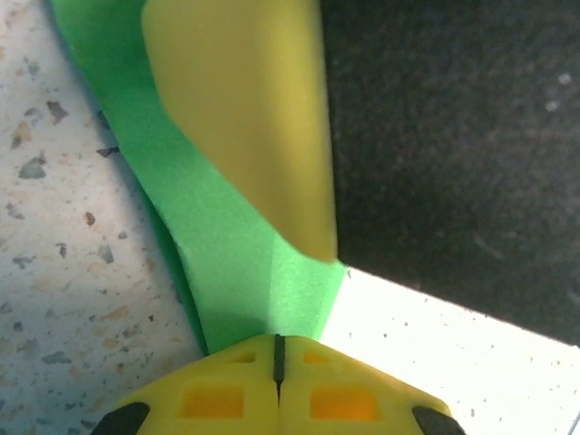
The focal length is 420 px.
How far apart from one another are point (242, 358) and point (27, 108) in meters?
0.057

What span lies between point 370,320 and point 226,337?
4.5 centimetres

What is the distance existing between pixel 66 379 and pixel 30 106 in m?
0.047

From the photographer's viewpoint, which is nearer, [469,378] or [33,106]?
[33,106]

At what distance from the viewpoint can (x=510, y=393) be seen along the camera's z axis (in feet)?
0.545

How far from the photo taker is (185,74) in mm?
49

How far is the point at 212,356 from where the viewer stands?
3.13 inches

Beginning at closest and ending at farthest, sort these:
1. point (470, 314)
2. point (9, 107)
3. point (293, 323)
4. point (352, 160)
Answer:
1. point (352, 160)
2. point (9, 107)
3. point (293, 323)
4. point (470, 314)

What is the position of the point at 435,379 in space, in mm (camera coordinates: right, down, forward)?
(46, 52, 135)

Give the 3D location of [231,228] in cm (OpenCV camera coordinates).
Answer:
(-1.1, 0.2, 8.2)

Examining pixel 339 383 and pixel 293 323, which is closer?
pixel 339 383

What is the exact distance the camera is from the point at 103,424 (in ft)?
0.191

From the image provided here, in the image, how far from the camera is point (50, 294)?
0.068m

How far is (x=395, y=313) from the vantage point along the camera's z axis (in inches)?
4.69

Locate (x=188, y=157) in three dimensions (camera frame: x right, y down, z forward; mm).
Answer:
(-18, -11, 75)

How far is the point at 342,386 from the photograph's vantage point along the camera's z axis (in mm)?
71

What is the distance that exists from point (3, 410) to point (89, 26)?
64mm

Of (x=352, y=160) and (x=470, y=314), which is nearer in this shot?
(x=352, y=160)

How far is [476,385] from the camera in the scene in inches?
5.91

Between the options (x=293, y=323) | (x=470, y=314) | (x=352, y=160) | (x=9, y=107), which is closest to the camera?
(x=352, y=160)

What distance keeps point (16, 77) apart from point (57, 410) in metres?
0.056

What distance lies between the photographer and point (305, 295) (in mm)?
95
